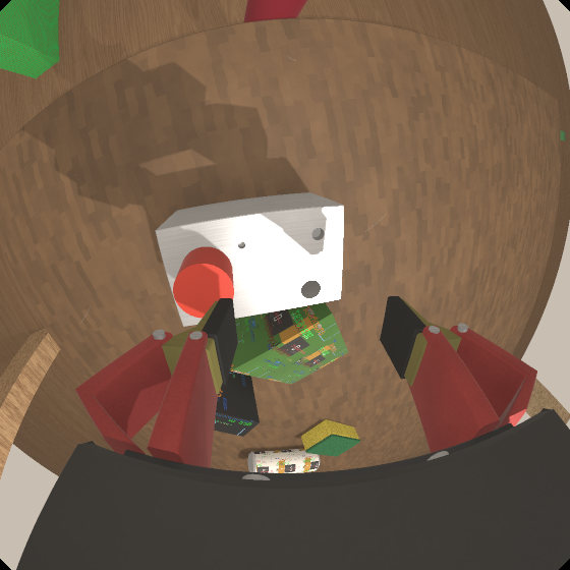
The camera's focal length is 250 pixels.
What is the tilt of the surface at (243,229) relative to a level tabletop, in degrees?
0
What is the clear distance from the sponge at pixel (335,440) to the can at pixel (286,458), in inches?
0.6
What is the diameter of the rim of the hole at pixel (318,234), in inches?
0.3
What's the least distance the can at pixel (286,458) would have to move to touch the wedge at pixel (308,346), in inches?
7.6
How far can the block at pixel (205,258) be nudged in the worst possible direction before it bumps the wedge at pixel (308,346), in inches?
0.2
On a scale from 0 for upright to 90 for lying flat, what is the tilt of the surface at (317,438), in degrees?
2
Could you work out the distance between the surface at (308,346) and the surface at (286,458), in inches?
12.6
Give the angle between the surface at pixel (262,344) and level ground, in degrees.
90
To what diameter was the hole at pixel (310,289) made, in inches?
0.6
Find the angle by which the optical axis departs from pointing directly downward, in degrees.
30
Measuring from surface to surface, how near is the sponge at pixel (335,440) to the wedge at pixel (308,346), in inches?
5.4
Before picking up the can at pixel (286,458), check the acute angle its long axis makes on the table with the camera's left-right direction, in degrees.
16
